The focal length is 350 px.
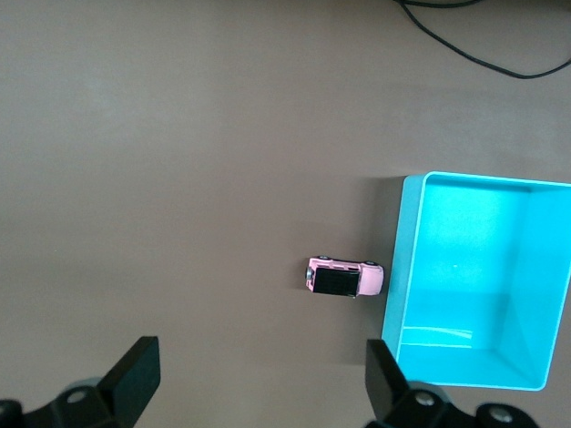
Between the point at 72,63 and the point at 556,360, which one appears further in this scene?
the point at 556,360

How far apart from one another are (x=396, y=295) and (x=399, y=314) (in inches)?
1.47

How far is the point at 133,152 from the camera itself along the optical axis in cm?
55.5

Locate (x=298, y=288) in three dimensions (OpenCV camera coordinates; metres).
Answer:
(0.022, 0.127, 0.601)

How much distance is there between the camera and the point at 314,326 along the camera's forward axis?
0.614 meters

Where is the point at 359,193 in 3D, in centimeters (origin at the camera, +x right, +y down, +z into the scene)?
(12.1, -3.3, 57.8)

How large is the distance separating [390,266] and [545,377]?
28.1 cm

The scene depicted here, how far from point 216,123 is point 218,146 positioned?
3.5cm

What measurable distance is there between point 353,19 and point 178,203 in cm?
39.3

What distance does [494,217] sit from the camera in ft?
1.931

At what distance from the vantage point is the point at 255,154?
0.561m

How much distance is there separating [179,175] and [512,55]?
55.8cm

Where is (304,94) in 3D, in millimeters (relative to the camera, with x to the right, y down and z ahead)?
(30, -186, 548)

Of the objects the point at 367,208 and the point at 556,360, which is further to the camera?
the point at 556,360

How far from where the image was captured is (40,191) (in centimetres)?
56.0

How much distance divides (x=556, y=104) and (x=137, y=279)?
0.744 metres

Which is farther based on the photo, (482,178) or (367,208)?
(367,208)

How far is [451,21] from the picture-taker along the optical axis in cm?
53.6

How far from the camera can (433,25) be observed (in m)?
0.537

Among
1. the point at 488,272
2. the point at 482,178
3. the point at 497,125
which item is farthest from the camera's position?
the point at 488,272

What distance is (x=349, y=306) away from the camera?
0.611 meters

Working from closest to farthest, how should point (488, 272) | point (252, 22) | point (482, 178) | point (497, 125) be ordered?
point (482, 178) < point (252, 22) < point (497, 125) < point (488, 272)

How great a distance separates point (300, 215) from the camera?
1.906 feet
